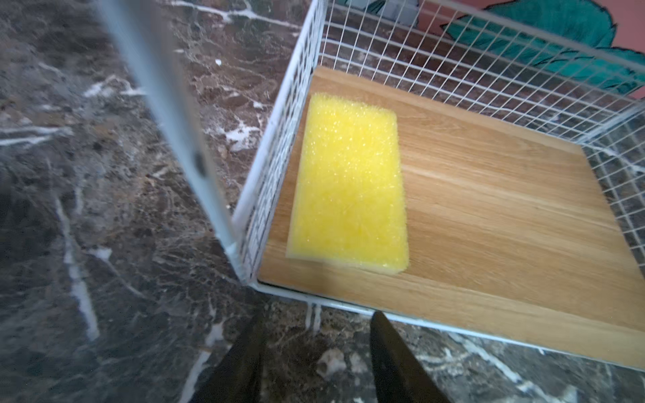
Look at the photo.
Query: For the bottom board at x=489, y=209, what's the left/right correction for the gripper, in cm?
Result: Roughly 13.8 centimeters right.
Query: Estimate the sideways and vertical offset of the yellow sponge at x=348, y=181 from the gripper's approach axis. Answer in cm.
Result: Go 2.0 centimeters right and 3.0 centimeters up.
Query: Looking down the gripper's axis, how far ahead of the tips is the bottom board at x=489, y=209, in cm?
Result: It's 9.4 centimeters.
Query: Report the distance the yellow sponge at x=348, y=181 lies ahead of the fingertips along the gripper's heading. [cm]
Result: Roughly 7.1 centimeters.
